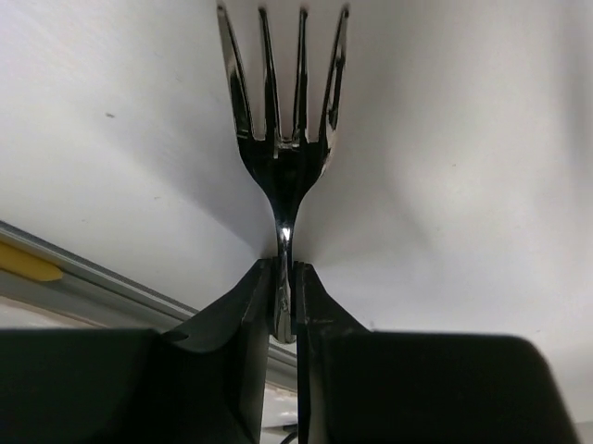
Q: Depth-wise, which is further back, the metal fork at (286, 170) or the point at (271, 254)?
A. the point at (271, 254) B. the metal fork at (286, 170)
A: A
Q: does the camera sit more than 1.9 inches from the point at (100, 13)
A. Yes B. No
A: A
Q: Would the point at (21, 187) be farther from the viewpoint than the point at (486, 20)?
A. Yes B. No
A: A
